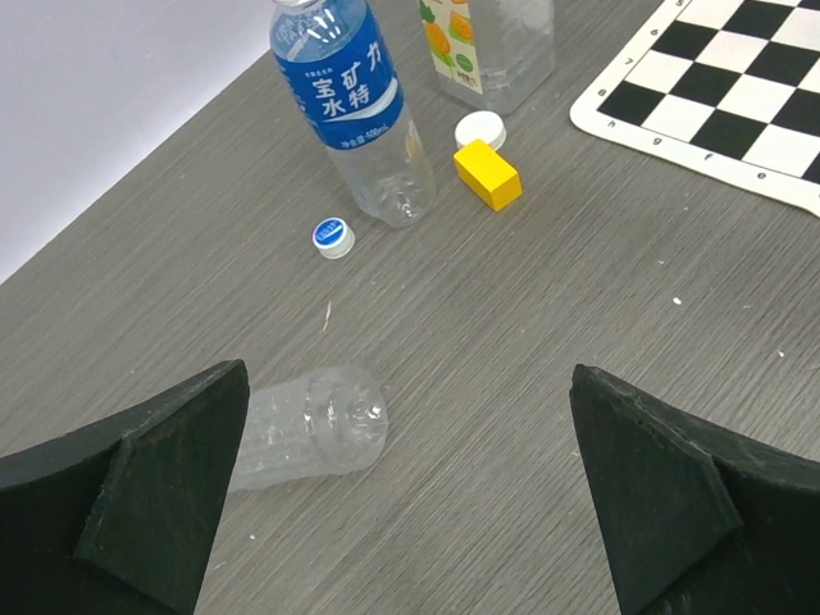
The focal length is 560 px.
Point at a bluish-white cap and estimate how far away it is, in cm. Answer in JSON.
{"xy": [332, 236], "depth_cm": 43.2}
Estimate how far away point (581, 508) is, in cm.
30.2
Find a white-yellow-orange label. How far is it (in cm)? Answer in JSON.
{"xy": [446, 26], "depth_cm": 40.3}
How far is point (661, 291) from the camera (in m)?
0.346
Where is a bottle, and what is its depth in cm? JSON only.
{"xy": [328, 48], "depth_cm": 29.4}
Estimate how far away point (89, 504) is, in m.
0.077
